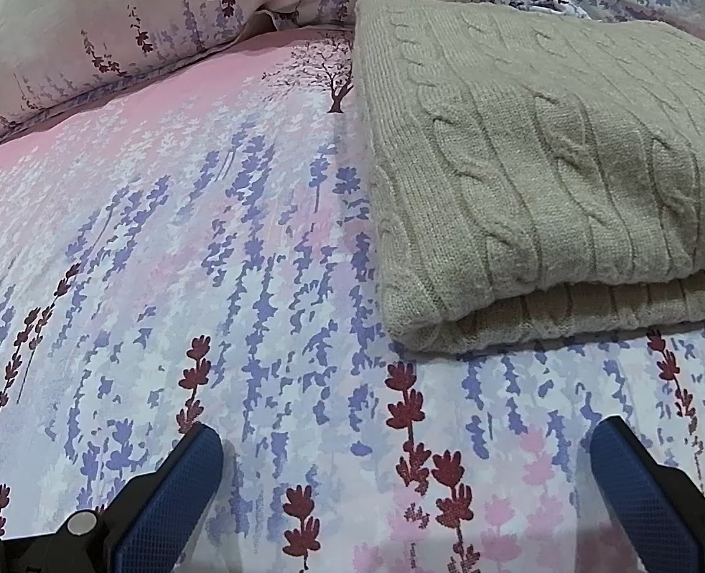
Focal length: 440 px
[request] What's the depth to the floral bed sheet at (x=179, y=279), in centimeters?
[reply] 15.2
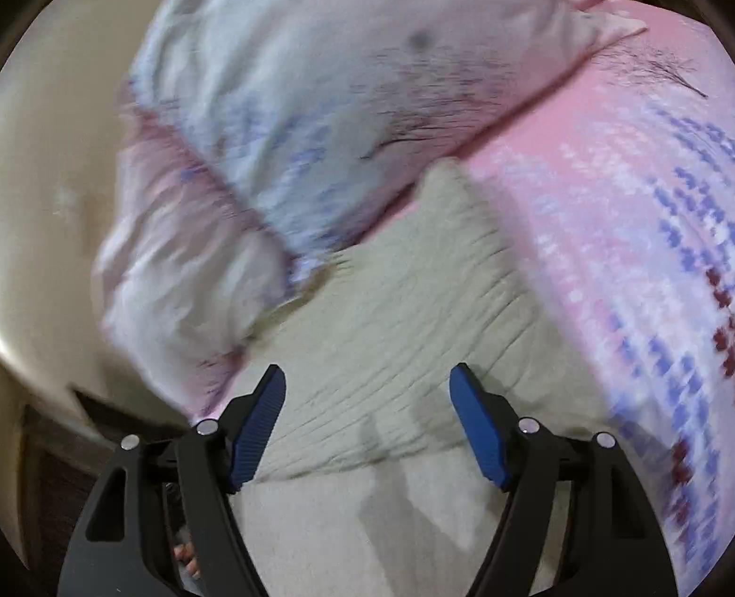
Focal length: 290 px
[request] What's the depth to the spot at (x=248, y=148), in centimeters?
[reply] 24.3
